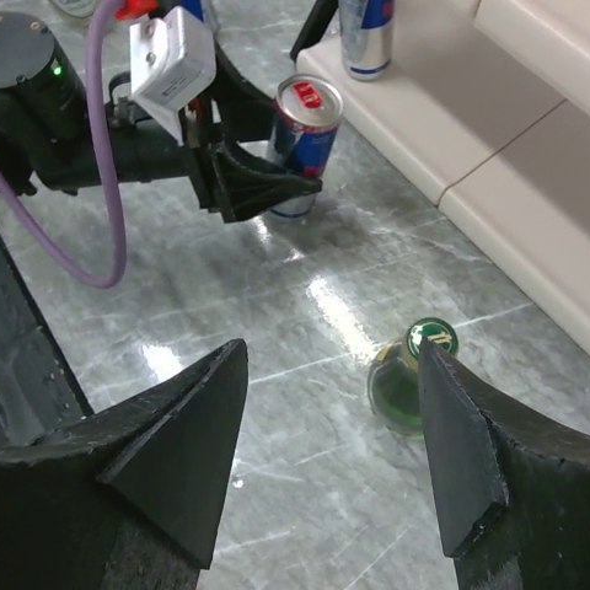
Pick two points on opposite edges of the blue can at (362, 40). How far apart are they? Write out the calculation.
Actual size ≈ 4.9 cm
Edges: (342, 40), (392, 40)
Apparent size = 392 - 342 = 50 px
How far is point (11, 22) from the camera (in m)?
0.275
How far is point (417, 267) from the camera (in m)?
0.456
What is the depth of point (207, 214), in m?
0.489
